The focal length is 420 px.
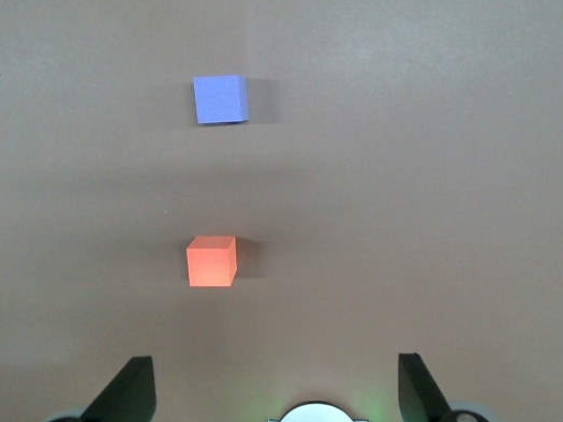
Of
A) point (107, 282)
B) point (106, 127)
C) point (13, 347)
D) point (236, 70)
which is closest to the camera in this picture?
point (236, 70)

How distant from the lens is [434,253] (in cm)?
64.4

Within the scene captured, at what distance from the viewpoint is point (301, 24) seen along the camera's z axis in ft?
1.88

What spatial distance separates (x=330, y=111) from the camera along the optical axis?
0.60m

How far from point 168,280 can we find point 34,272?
0.23 m

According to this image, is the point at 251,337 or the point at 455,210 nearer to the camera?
the point at 455,210

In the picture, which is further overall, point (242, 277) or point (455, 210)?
point (242, 277)

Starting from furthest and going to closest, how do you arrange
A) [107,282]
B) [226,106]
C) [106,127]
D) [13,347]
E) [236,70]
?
[13,347] > [107,282] > [106,127] > [236,70] > [226,106]

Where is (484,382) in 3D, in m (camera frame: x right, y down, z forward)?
(0.352, 0.300, 0.699)

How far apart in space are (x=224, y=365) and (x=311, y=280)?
225 millimetres

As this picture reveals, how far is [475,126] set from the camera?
0.59 metres

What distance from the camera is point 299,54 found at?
1.910ft

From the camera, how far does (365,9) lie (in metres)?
0.56

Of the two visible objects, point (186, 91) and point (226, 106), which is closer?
point (226, 106)

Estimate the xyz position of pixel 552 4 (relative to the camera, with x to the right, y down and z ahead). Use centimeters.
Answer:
(36.6, -27.9, 53.6)

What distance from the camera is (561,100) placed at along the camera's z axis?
56.7 centimetres

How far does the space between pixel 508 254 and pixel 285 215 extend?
1.172ft

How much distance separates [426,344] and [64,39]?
732mm

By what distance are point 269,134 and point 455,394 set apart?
551 mm

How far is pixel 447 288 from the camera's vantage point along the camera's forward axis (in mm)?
658

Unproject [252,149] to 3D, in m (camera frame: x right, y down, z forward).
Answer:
(-0.043, -0.092, 0.624)

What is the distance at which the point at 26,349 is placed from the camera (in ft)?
2.48

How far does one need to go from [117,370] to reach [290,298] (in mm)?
343
